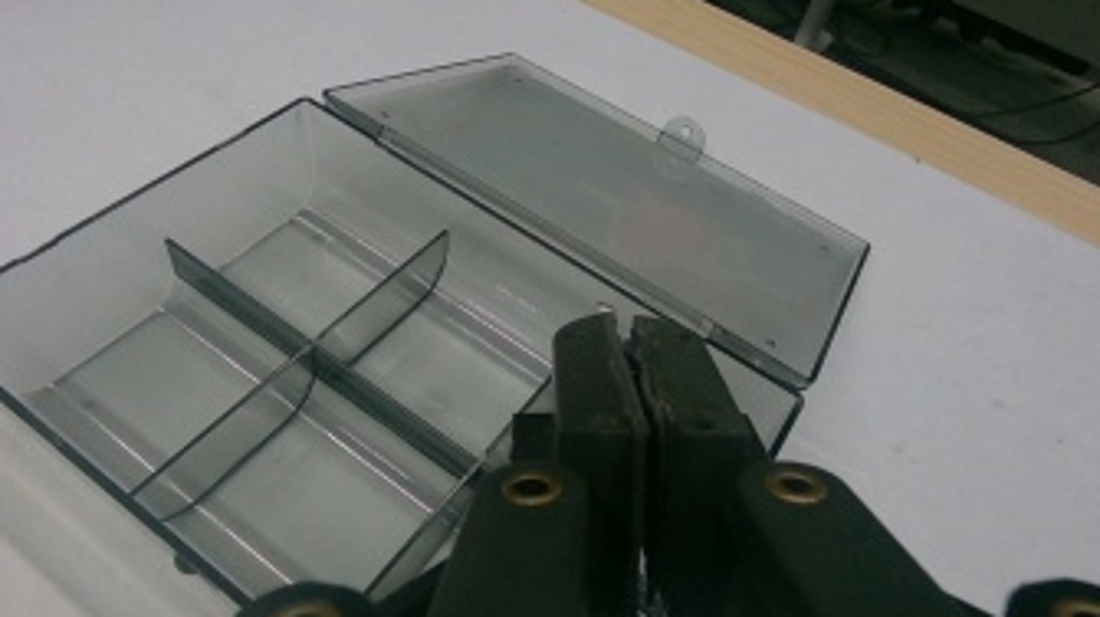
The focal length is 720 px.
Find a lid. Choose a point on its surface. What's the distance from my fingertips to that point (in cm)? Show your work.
Where the fingertips would meet: pixel (616, 375), depth ≈ 11.2 cm
Lid: pixel (605, 188), depth ≈ 29.4 cm
Forward = object depth - fingertip depth = 29.4 - 11.2 = 18.2 cm
Right of the fingertips ≈ 1.0 cm
Down from the fingertips ≈ -6.6 cm
Distance = sqrt(forward^2 + right^2 + down^2) = sqrt(18.2^2 + 1.0^2 + (-6.6)^2) = 19.4 cm
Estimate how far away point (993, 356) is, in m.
0.27
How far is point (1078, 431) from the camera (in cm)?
25.8
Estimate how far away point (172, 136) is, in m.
0.28
